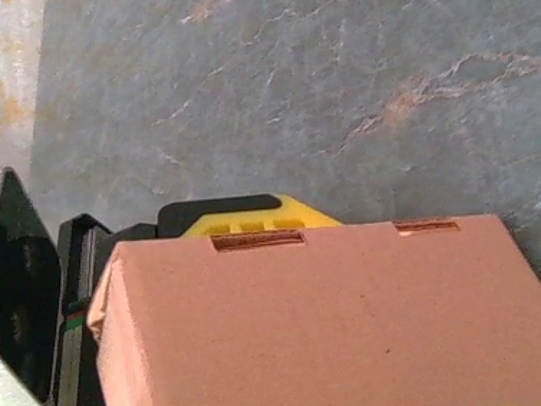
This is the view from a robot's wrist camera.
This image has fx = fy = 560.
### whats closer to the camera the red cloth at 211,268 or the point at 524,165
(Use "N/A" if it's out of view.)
N/A

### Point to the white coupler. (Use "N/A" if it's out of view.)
N/A

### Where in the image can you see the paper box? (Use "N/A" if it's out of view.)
336,373

